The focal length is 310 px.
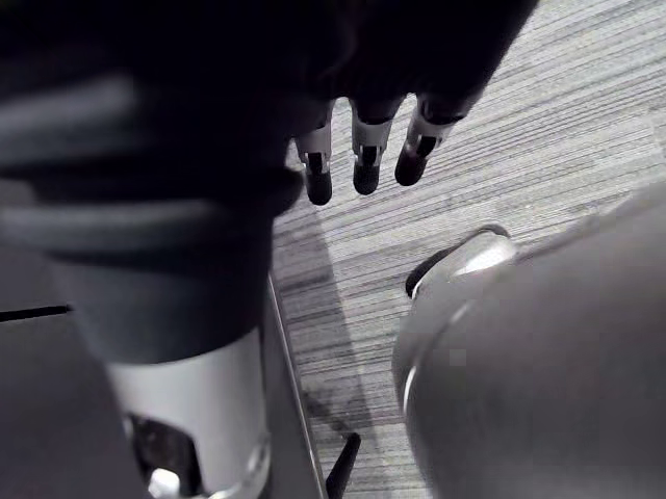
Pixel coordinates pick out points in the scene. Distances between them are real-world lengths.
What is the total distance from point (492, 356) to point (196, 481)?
0.500ft

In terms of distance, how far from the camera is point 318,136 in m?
0.12

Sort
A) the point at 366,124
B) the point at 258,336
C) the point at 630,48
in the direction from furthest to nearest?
the point at 630,48 > the point at 366,124 > the point at 258,336

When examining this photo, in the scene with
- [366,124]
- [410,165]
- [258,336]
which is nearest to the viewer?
[258,336]

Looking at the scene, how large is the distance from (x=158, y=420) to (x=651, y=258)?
0.659 ft

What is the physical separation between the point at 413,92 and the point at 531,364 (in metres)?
0.14

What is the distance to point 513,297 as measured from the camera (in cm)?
17.8

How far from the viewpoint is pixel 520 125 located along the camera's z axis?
21.29 inches

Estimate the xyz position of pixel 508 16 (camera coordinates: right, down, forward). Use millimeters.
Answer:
(38, -51, 64)

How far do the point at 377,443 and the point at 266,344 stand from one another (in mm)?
407

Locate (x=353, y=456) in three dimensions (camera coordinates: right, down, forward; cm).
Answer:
(5.5, 37.4, 60.4)

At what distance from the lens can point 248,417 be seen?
0.08 metres

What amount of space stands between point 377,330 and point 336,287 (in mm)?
119

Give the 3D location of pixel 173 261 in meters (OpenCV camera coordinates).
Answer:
(-0.026, 0.000, 0.055)

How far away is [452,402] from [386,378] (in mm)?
482

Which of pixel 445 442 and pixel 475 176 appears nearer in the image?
pixel 445 442

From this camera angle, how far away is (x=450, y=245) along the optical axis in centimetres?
58.8

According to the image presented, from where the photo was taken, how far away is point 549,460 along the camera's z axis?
0.448 ft

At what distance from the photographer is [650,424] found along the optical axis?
113 millimetres

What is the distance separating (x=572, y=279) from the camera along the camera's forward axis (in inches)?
6.32

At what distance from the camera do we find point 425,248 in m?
0.60

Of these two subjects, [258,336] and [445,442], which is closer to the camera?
[258,336]

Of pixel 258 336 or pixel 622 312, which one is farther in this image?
pixel 622 312
